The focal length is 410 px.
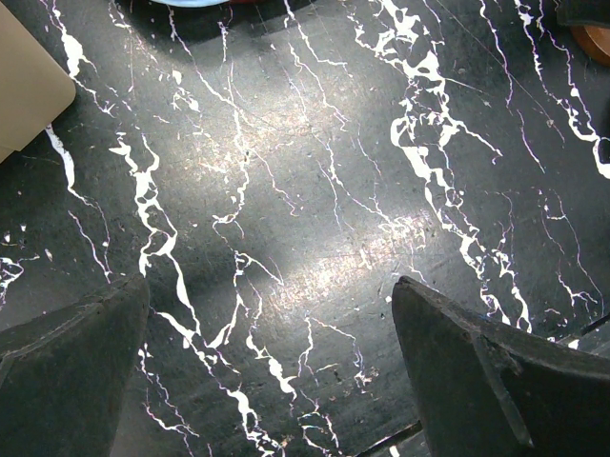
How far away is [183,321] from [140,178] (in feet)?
0.337

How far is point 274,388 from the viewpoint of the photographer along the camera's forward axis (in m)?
0.296

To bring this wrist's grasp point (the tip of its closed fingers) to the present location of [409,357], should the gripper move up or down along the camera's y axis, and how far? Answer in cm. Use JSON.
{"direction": "down", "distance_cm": 2.2}

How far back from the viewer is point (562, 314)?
13.47 inches

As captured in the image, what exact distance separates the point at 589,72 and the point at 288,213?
26.5 centimetres

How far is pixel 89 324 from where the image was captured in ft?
0.323

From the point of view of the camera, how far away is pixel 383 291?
310 millimetres

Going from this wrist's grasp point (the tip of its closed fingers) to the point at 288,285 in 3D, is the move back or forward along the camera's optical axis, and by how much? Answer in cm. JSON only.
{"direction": "forward", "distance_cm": 14.7}

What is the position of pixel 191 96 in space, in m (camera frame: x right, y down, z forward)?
(-0.078, -0.090, 0.278)

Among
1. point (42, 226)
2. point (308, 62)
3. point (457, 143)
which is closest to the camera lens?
point (42, 226)

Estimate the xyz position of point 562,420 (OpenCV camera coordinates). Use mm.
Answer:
(39, 29, 65)

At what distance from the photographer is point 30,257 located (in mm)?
259

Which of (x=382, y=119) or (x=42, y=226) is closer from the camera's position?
(x=42, y=226)

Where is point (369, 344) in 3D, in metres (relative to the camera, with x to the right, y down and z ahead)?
(0.047, 0.086, 0.310)

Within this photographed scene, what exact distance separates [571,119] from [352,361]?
0.838ft

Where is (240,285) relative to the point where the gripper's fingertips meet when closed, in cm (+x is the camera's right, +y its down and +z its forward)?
(-3.3, 2.1, 14.0)

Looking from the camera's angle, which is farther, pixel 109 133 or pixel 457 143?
pixel 457 143

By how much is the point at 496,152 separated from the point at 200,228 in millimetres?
230

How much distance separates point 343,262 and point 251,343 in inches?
3.48

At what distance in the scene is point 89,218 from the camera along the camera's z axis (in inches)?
10.49

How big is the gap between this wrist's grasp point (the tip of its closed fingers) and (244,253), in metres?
0.143

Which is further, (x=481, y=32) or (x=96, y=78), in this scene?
(x=481, y=32)

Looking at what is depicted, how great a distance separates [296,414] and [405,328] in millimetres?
197

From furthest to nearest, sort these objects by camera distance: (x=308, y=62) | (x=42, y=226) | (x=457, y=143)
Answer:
(x=457, y=143), (x=308, y=62), (x=42, y=226)

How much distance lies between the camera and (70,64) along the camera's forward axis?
0.261 m

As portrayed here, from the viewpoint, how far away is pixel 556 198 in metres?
0.337

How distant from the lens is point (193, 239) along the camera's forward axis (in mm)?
281
